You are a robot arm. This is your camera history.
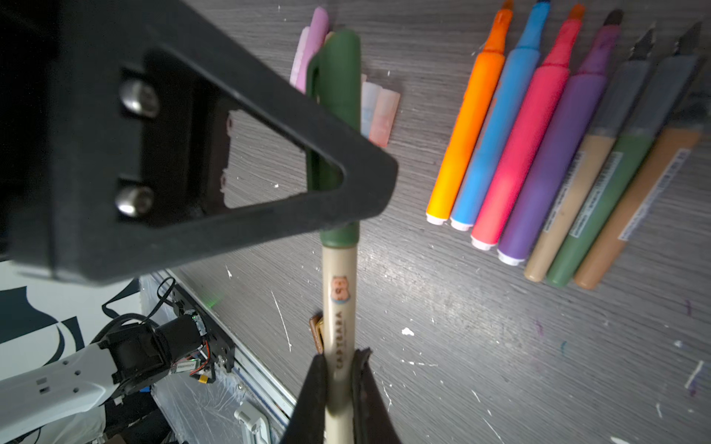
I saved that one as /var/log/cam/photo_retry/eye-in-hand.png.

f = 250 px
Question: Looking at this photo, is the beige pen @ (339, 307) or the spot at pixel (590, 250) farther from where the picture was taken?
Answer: the spot at pixel (590, 250)

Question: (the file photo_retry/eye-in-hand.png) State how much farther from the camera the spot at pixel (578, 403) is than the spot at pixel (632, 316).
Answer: 0.022 m

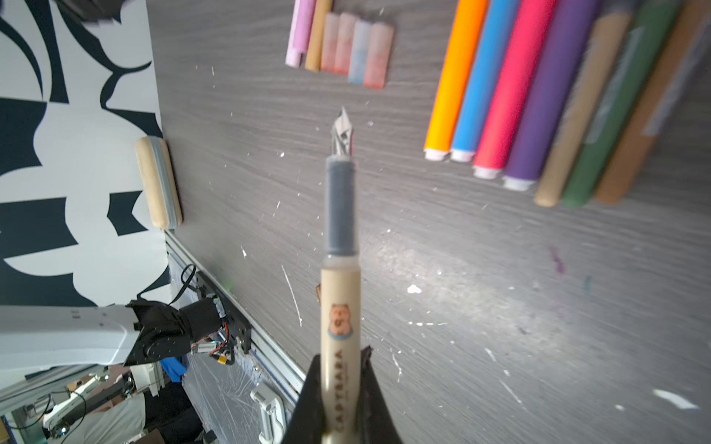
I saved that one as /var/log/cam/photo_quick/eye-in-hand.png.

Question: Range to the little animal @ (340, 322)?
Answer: 0.073 m

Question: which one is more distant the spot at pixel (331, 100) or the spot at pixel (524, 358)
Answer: the spot at pixel (331, 100)

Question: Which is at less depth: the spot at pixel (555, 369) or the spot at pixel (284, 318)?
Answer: the spot at pixel (555, 369)

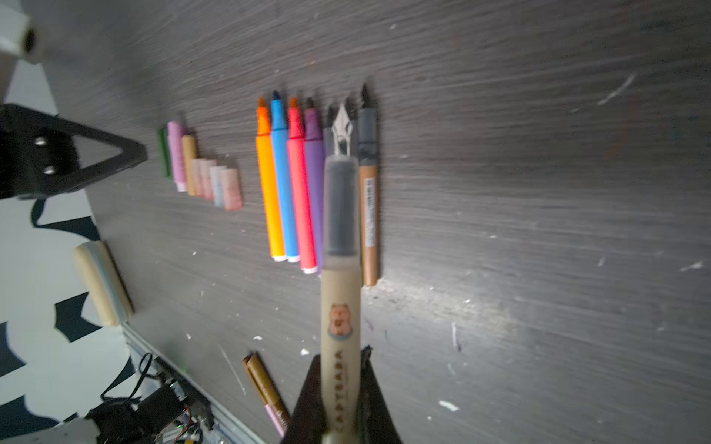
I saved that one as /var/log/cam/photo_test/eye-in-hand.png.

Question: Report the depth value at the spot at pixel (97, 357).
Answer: 0.624 m

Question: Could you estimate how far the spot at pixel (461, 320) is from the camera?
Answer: 0.156 m

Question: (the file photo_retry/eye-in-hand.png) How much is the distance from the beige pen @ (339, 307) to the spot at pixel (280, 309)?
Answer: 0.269 m

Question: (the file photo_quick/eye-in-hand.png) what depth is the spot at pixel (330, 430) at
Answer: 0.072 m

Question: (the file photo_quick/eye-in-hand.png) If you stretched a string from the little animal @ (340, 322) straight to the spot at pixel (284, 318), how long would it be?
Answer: 0.303 m

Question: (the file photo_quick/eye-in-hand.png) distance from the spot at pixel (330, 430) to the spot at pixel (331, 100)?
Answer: 0.219 m

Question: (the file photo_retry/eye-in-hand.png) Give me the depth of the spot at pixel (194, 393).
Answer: 0.569 m

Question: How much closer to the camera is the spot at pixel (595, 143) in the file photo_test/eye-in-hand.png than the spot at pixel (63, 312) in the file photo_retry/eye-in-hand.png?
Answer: 0.442 m

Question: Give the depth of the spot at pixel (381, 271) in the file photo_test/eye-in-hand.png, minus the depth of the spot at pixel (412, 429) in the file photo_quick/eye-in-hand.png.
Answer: -0.057 m

